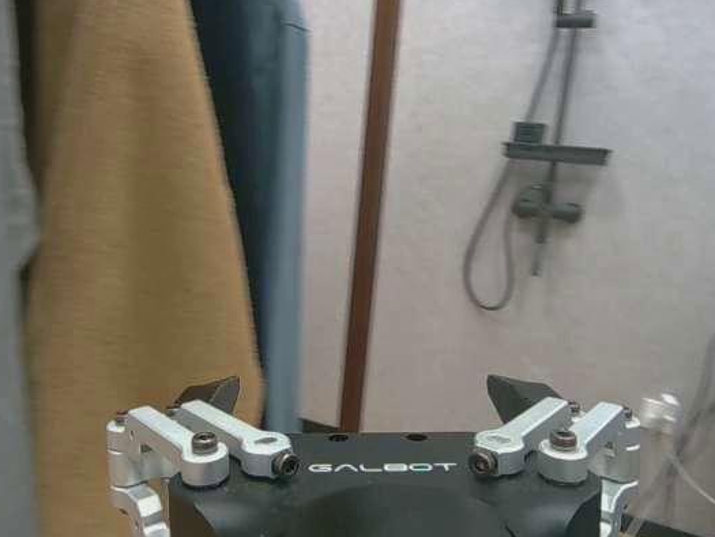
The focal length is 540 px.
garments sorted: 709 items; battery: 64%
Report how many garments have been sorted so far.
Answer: 709 items
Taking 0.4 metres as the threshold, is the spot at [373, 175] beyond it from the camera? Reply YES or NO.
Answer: YES.
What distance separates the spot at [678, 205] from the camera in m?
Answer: 1.5
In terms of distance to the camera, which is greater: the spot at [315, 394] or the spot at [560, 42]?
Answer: spot at [315, 394]
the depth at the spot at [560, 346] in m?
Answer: 1.7
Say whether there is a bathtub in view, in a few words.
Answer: No, there isn't.
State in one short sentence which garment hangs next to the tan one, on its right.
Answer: A blue garment hangs to the right of the tan one.
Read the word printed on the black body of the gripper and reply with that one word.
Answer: GALBOT
